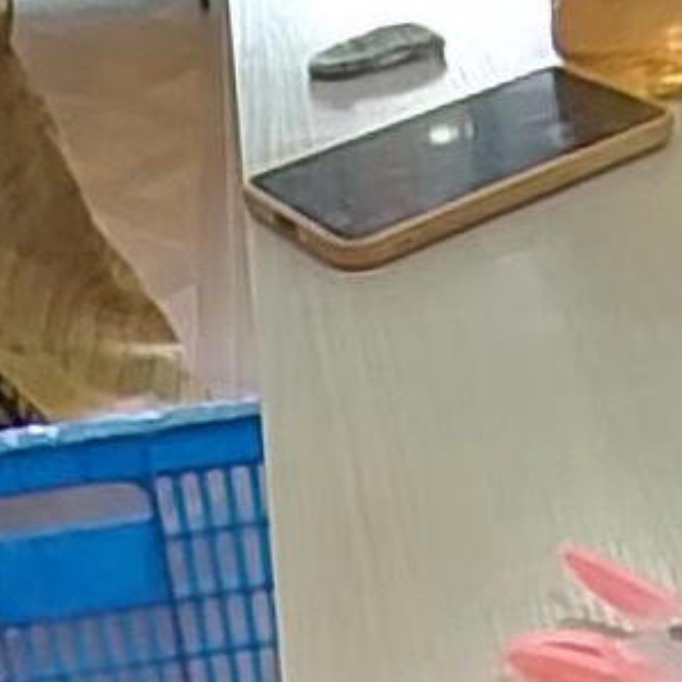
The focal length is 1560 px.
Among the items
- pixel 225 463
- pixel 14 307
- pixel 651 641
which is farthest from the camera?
pixel 14 307

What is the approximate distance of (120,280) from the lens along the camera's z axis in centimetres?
159.6

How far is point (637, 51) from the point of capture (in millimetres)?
664

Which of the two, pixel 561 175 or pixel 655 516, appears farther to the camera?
pixel 561 175

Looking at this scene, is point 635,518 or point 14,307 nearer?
point 635,518

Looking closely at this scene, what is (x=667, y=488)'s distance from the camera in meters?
0.462

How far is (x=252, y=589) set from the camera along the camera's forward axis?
3.769 ft

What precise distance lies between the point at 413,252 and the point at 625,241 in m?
0.077

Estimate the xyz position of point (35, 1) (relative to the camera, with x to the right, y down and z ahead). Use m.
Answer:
(-0.539, -0.601, 2.828)

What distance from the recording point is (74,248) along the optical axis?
1513 mm

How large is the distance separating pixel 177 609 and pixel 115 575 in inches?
2.13

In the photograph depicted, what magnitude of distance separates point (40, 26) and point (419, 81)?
7.504 ft

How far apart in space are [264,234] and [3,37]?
0.855 m

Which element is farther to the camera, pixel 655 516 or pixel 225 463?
pixel 225 463

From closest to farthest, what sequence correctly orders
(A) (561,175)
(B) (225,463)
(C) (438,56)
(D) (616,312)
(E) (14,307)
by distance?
(D) (616,312) < (A) (561,175) < (C) (438,56) < (B) (225,463) < (E) (14,307)

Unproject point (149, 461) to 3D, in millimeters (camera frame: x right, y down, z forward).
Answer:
(-131, 83, 1084)

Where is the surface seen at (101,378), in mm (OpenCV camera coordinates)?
(-240, 38, 1595)

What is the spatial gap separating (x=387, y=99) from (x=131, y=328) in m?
0.968

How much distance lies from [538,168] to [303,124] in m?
0.151

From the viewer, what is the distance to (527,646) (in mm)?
354

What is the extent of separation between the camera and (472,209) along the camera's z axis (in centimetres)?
54.8

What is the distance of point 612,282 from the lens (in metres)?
0.541

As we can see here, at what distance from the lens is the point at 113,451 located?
107.9 centimetres
